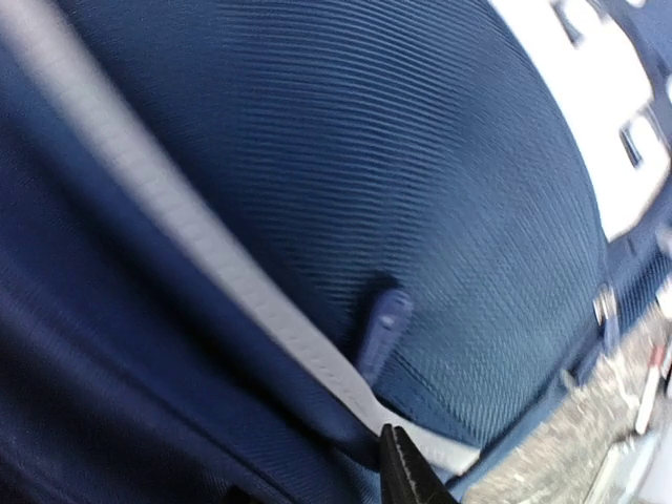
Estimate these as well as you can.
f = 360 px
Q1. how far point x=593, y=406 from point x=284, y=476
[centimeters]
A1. 30.8 cm.

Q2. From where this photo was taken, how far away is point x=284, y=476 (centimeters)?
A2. 7.5 cm.

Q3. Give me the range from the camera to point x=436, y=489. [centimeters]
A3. 6.1 cm.

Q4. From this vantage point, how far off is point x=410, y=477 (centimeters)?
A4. 6.7 cm.

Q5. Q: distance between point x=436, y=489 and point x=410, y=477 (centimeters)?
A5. 0.8 cm.

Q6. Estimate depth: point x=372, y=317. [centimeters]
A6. 9.3 cm.

